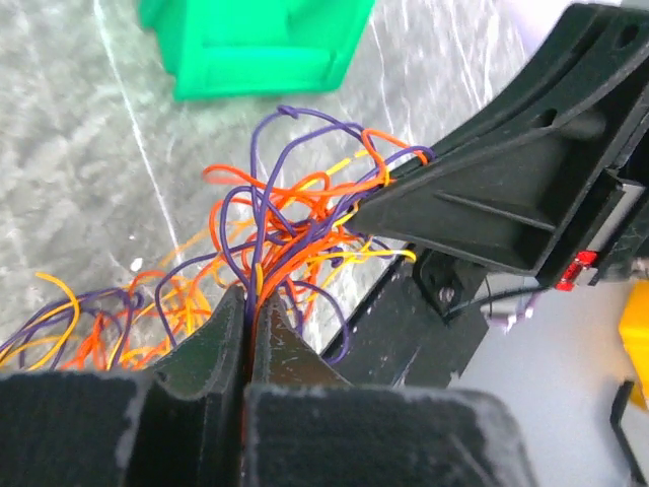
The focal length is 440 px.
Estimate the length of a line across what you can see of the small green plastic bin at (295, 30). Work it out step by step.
True size ≈ 12.0 cm
Edge pixels: (161, 50), (354, 50)
Apparent size = 354 − 161 = 193 px
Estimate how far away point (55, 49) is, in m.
0.23
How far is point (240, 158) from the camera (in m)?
0.29
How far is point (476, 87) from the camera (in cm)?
45.0
